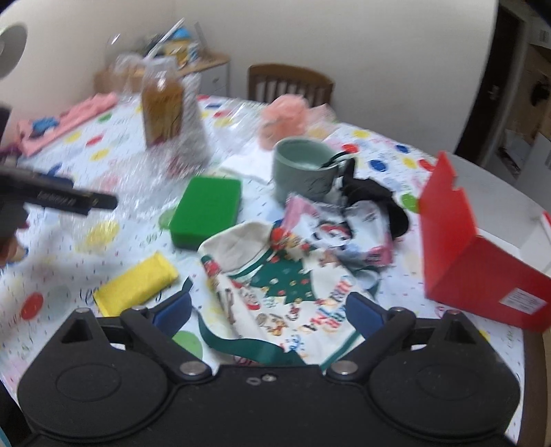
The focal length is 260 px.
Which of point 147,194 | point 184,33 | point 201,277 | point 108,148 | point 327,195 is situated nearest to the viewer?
point 201,277

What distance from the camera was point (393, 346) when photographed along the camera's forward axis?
7.2 cm

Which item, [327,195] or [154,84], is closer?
[154,84]

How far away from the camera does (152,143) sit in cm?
32.2

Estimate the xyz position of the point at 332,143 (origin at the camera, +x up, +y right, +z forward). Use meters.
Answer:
(0.183, 0.125, 0.483)

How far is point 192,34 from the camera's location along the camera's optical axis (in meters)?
0.985

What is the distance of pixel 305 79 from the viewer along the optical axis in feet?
3.319

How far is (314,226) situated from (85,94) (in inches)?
40.27

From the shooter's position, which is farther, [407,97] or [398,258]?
[407,97]

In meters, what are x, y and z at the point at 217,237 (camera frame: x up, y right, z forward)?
(-0.002, -0.051, 0.242)

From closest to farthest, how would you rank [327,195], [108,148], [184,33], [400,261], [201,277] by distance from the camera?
1. [201,277]
2. [400,261]
3. [327,195]
4. [108,148]
5. [184,33]

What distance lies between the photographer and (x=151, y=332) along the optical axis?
7.6cm

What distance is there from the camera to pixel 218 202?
0.948 feet

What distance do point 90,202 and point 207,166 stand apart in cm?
22.5

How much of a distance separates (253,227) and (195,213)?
70mm

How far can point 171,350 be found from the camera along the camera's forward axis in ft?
0.223

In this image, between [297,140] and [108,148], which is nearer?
[297,140]

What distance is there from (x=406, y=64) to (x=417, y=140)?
39.4 cm

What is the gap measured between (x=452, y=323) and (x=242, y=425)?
8.8 cm

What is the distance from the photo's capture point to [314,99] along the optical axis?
3.488 feet

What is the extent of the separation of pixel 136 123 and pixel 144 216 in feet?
1.180

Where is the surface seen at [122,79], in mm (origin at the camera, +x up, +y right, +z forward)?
(501, -479, 611)

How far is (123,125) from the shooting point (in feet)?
1.675
